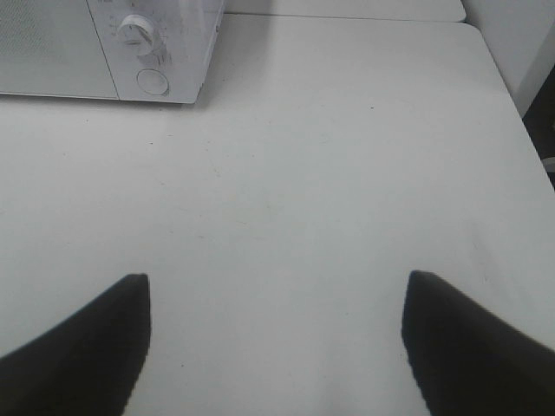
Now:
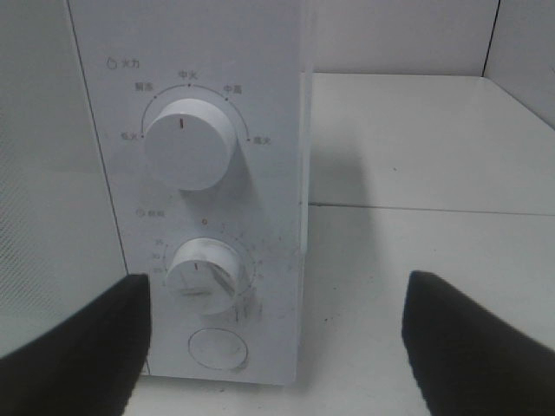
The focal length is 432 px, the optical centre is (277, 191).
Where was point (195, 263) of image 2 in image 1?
[130, 25]
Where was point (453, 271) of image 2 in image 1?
[310, 55]
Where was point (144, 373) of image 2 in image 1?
[116, 98]
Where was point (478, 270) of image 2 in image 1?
[326, 54]
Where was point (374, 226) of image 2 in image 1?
[269, 28]
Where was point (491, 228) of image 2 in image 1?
[349, 29]
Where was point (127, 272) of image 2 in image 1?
[98, 35]
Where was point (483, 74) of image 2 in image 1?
out of view
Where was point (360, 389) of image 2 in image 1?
[234, 109]
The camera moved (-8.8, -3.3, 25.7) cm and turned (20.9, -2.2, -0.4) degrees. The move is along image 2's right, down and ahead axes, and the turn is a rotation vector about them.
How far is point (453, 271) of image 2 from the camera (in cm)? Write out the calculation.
Match in image 1: (310, 55)
Lens distortion: small
Corrected for the turn = (310, 55) rotated by (-20.9, 2.2, 0.4) degrees = (325, 217)
Disparity in x = 325 - 453 = -128 px
Pixels from centre = 325 - 277 = 48 px
Depth = (focal length * move right - pixels from centre * move ahead) / disparity = (432 * (-8.8) - 48 * 25.7) / (-128) = (-3801.6 - 1233.6) / (-128) = -5035.2 / (-128) = 39.3 cm
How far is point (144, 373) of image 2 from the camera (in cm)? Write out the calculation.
Match in image 1: (116, 98)
Lens distortion: small
Corrected for the turn = (116, 98) rotated by (-20.9, 2.2, 0.4) degrees = (137, 257)
Disparity in y = 257 - 373 = -116 px
Pixels from centre = 257 - 191 = 66 px
Depth = (focal length * move down - pixels from centre * move ahead) / disparity = (432 * (-3.3) - 66 * 25.7) / (-116) = (-1425.6 - 1696.2) / (-116) = -3121.8 / (-116) = 26.9 cm
